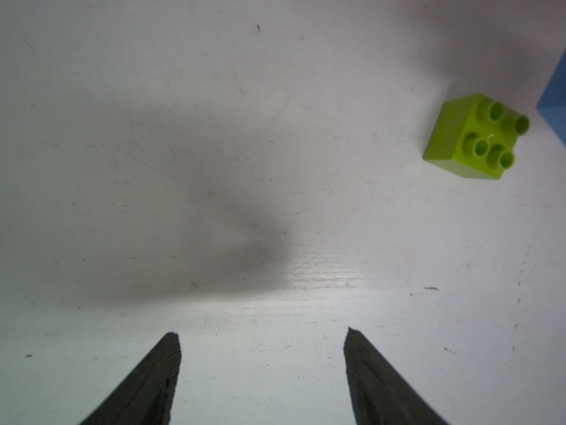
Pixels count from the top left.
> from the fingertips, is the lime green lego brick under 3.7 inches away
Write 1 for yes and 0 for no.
0
